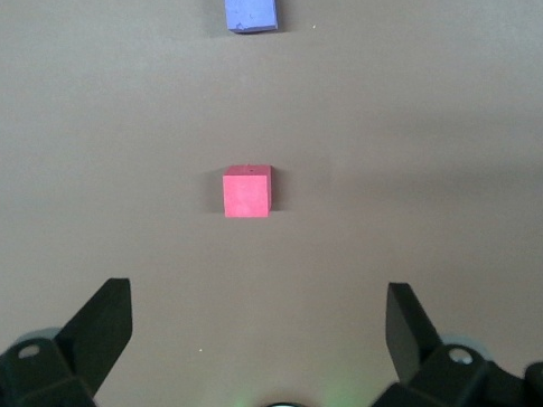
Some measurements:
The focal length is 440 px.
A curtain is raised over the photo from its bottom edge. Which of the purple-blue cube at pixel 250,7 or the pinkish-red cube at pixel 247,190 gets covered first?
the pinkish-red cube
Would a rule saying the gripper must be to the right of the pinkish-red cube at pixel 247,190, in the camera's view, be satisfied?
yes
